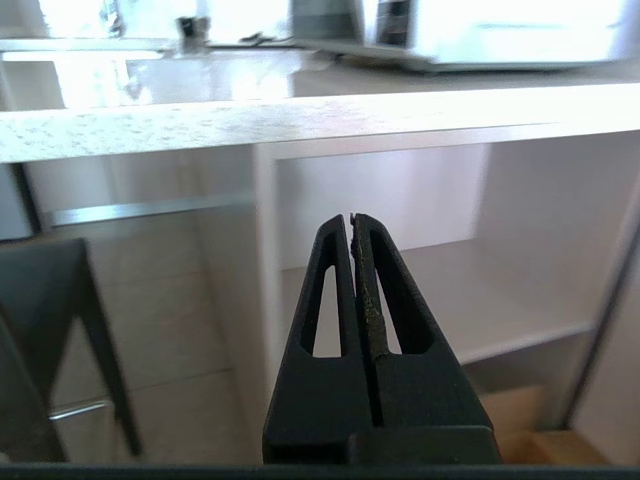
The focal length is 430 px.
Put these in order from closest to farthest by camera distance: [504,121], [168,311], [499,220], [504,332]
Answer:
[504,121] < [504,332] < [499,220] < [168,311]

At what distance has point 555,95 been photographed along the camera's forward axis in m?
0.455

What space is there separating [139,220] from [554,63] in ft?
6.409

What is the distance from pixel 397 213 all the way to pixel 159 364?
83.8 cm

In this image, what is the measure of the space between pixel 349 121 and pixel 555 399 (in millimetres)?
729

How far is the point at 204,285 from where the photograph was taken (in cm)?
161.2

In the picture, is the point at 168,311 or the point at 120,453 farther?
the point at 168,311

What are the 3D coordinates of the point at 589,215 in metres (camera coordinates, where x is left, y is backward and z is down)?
(-0.447, -0.704, -0.041)

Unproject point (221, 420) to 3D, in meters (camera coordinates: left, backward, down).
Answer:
(0.248, -1.072, 0.454)

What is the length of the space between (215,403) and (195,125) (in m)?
0.938

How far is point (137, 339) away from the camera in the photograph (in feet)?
4.417

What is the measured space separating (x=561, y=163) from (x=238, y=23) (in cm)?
161.0

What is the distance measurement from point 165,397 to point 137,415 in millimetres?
78

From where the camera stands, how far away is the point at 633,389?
683 mm

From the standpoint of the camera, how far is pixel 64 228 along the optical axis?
203.1cm

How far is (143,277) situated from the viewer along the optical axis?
1.656m

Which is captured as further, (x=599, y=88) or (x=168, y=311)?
(x=168, y=311)

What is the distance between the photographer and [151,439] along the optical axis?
1.019 meters

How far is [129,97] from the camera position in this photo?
0.370m

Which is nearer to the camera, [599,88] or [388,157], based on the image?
[599,88]

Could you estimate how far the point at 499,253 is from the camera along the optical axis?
35.54 inches

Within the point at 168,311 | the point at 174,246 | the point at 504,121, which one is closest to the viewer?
the point at 504,121

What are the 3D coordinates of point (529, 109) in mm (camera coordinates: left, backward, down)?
(-228, -463, -142)
